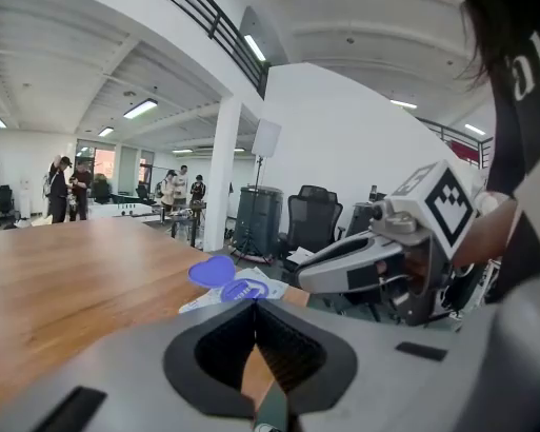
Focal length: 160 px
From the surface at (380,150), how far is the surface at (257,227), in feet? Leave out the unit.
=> 7.4
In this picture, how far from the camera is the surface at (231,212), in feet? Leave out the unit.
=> 15.5
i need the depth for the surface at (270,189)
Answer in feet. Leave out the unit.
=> 7.3
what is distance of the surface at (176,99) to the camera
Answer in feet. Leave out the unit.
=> 7.8
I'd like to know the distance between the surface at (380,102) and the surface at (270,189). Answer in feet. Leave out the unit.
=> 7.8
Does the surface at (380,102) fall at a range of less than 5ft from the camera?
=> No.
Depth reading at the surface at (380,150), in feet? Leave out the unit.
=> 7.2
